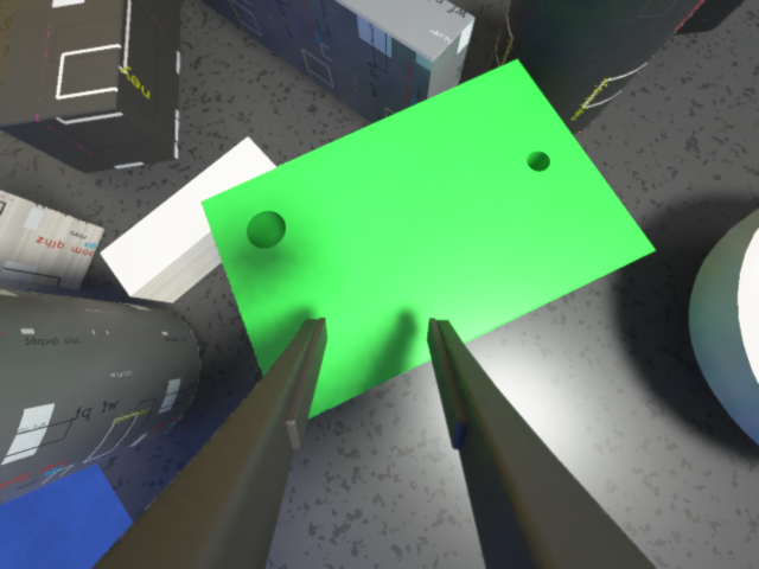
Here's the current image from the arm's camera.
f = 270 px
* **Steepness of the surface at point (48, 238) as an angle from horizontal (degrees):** 90
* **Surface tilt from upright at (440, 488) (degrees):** 90
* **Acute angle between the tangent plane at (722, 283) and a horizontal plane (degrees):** 84
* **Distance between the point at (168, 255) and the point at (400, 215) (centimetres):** 11.9
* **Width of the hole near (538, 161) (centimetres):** 1.0
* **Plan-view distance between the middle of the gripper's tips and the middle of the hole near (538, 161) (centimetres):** 9.4
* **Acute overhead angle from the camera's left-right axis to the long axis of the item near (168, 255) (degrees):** 42
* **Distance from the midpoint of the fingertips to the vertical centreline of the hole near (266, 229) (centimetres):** 6.2
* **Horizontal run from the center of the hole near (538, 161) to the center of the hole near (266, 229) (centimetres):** 11.6
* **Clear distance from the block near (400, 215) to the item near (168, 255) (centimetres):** 0.5
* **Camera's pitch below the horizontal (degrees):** 79
